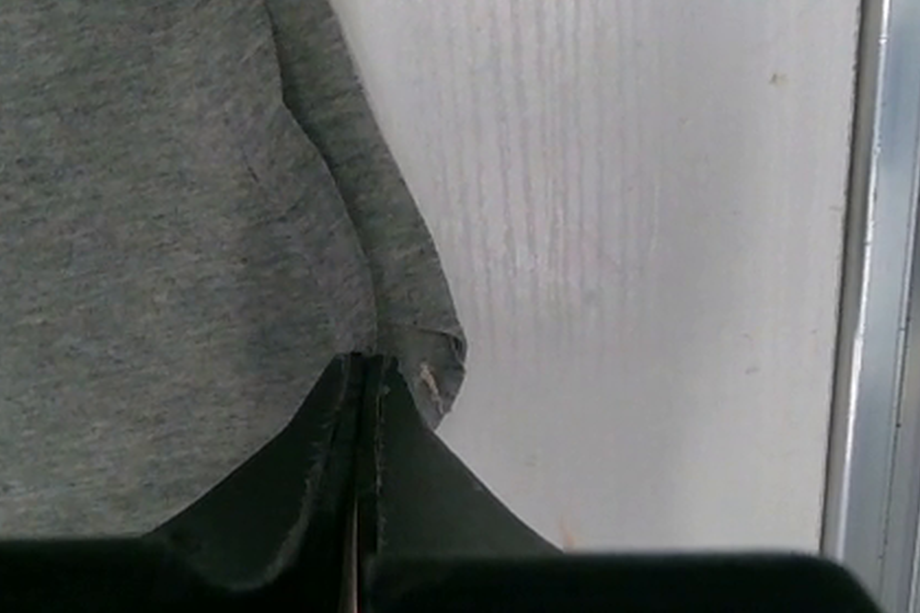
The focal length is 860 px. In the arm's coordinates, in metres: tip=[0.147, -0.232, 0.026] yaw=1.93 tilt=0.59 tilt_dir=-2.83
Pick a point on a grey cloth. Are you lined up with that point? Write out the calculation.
Grey cloth: pixel (421, 331)
Going straight down, the gripper lands at: (372, 338)
Offset right in the image ≈ 0.009 m
Offset up in the image ≈ 0.001 m
Image right, in the arm's axes = (cos(yaw), sin(yaw)) = (cos(1.93), sin(1.93)) = (-0.352, 0.936)
Image up, in the arm's axes = (-sin(yaw), cos(yaw)) = (-0.936, -0.352)
Move = offset right · image right + offset up · image up = 0.009 · (-0.352, 0.936) + 0.001 · (-0.936, -0.352) = (-0.004, 0.008) m
New position = tip + move = (0.147, -0.232) + (-0.004, 0.008) = (0.143, -0.224) m
Length of the move = √((-0.004)² + 0.008²) = 0.009 m
Lined up (within 0.02 m)? 0.009 < 0.02, so yes
